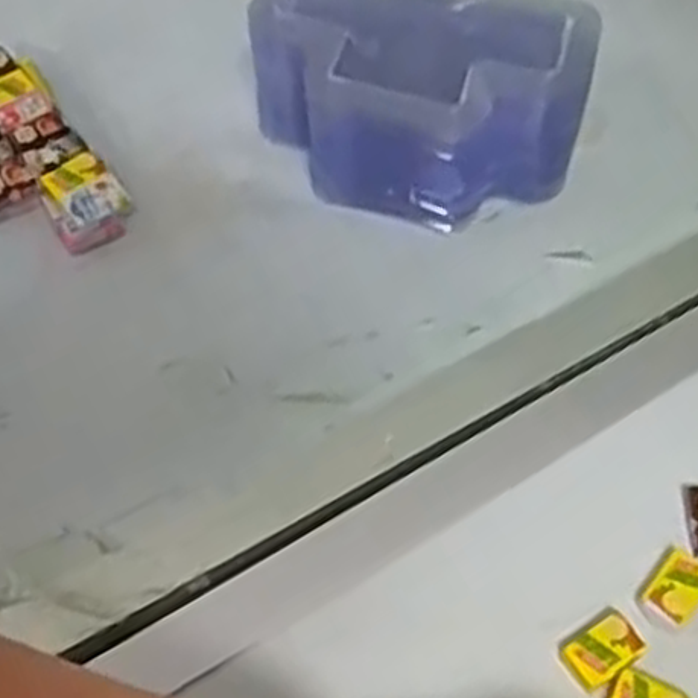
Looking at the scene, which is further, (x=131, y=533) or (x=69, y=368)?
(x=69, y=368)

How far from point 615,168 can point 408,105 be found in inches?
4.67

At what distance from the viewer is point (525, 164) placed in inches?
18.21

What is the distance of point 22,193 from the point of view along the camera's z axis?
474mm

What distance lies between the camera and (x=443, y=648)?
1.238 ft

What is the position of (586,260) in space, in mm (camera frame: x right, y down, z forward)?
(102, -38, 475)

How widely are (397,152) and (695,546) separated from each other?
0.194m

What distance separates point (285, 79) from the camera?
1.524ft

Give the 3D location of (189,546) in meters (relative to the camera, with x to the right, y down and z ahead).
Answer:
(-0.057, 0.071, 0.399)

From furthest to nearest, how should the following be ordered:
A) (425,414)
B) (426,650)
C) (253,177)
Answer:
(253,177), (425,414), (426,650)

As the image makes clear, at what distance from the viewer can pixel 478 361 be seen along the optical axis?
0.448 m

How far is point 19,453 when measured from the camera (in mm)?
421

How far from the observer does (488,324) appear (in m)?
0.457

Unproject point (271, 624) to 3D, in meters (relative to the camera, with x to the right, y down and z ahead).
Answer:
(-0.027, 0.095, 0.384)

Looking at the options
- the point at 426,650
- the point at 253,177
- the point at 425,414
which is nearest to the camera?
the point at 426,650

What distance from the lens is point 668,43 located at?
1.788 ft

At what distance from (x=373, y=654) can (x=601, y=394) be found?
0.139 m

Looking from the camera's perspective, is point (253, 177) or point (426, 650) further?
point (253, 177)

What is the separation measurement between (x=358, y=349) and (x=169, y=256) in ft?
0.306

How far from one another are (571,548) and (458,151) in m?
0.165

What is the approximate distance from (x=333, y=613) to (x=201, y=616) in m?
0.046

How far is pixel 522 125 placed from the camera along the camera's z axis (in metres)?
0.449

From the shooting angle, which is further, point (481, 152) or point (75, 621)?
point (481, 152)
